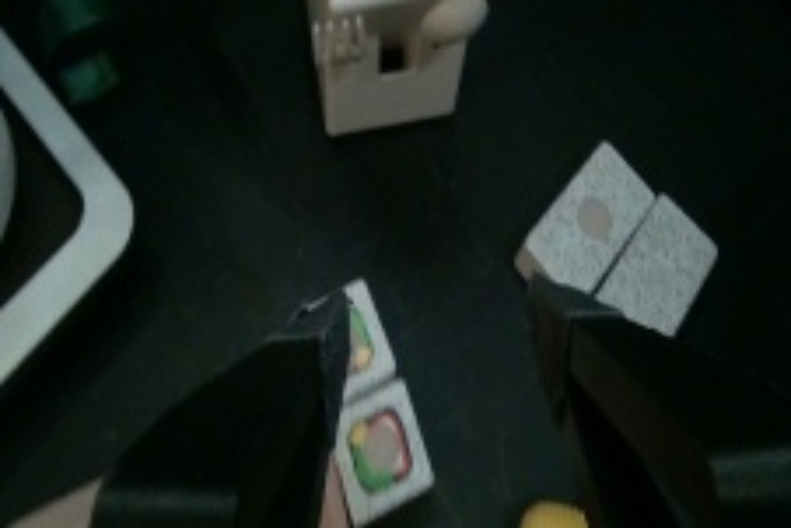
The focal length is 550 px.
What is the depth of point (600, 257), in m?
0.278
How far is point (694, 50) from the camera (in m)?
0.354
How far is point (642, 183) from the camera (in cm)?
29.4
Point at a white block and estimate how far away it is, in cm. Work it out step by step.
Location: (379, 452)
Edges: (342, 465), (422, 440)
Apparent size = √((422 − 342)² + (465 − 440)²) = 84 px
Physical size ≈ 3.6 cm
Distance from the camera = focal length × physical size / apparent size = 550 × 3.6 / 84 = 23.6 cm
